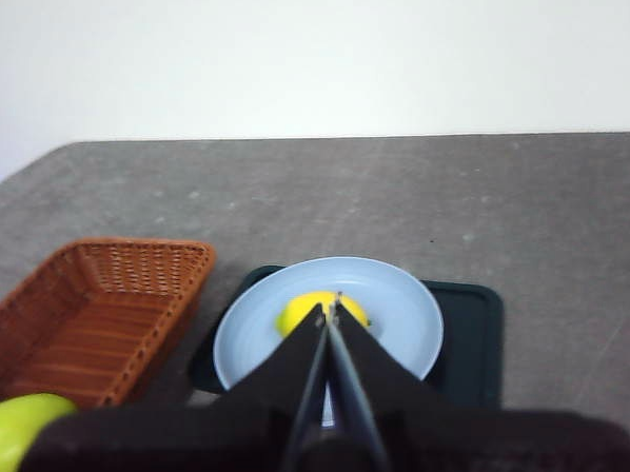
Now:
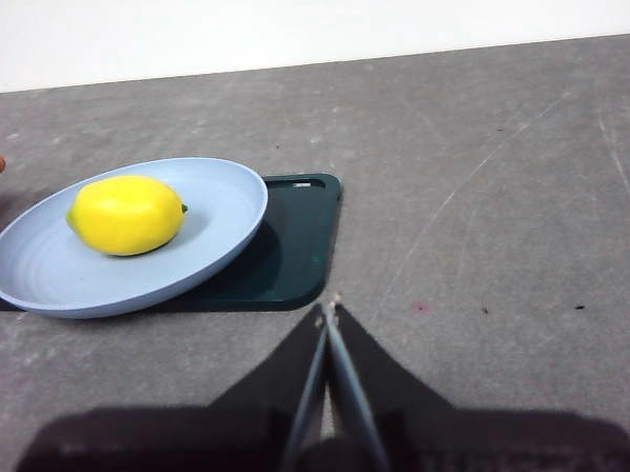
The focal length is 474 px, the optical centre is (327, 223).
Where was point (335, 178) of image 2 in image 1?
[496, 294]
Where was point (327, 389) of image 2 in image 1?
on the gripper
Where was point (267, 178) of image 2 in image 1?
[429, 284]
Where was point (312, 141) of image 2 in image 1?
[465, 238]
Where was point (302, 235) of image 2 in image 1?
[471, 358]
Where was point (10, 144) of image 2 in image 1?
[192, 204]
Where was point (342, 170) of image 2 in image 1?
[500, 279]
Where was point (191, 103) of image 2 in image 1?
[343, 175]
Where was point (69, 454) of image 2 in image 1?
on the gripper
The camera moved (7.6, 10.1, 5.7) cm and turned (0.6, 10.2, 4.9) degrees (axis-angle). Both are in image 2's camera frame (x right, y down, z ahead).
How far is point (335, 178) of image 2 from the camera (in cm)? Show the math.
In image 1: (496, 294)
Lens distortion: small
Corrected for the turn = (496, 294) rotated by (-0.6, -10.2, -4.9) degrees = (411, 285)
Parallax in y = 285 - 178 = 107 px
Pixels from centre = 285 - 223 = 62 px
Depth = (focal length × move down - pixels from centre × move ahead) / parallax = (474 × 10.1 - 62 × 5.7) / 107 = (4787.4 - 353.4) / 107 = 4434 / 107 = 41.4 cm
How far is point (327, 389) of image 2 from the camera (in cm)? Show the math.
In image 1: it moves with the camera, so can't triangulate
Depth ≈ 12.3 cm
